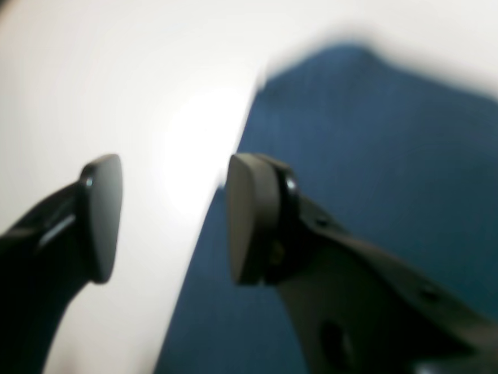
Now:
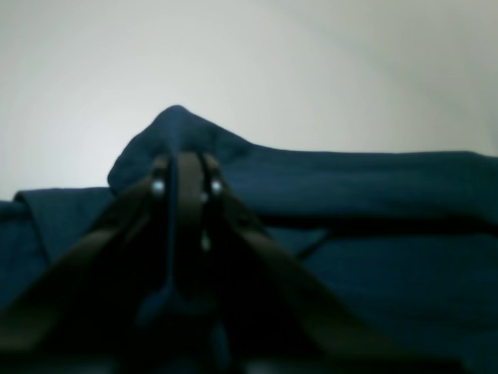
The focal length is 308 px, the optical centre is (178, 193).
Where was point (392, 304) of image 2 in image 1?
[461, 265]
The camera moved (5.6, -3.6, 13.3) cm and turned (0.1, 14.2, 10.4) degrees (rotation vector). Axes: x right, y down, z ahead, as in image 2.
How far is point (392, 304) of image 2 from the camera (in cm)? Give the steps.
In image 1: (461, 265)
Lens distortion: too large to triangulate
Estimated depth ≈ 15.8 cm
